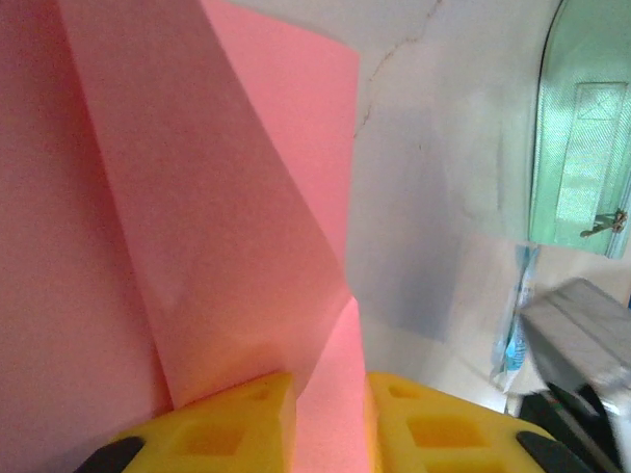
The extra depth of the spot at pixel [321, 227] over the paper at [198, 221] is 3.2 cm.
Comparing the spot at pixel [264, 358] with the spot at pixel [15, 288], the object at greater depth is the spot at pixel [264, 358].
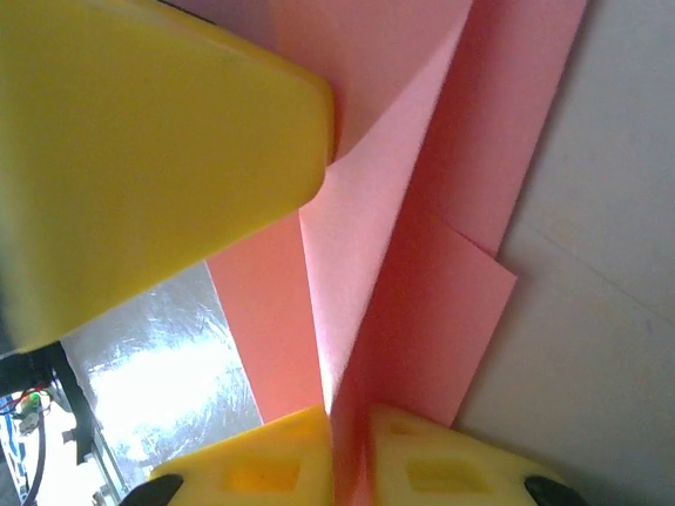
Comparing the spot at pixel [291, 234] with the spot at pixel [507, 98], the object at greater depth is the spot at pixel [291, 234].
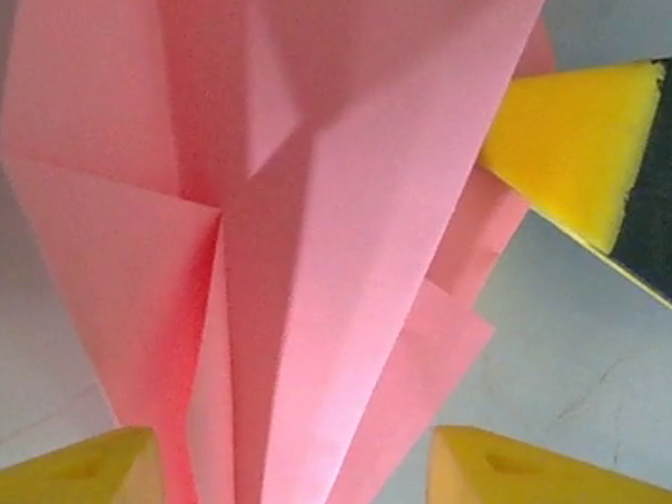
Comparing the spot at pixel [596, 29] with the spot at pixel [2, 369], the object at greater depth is the spot at pixel [596, 29].
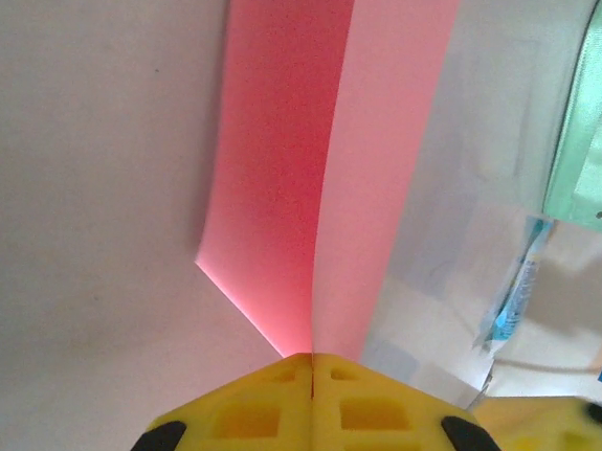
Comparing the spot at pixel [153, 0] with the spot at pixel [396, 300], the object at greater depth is the spot at pixel [396, 300].
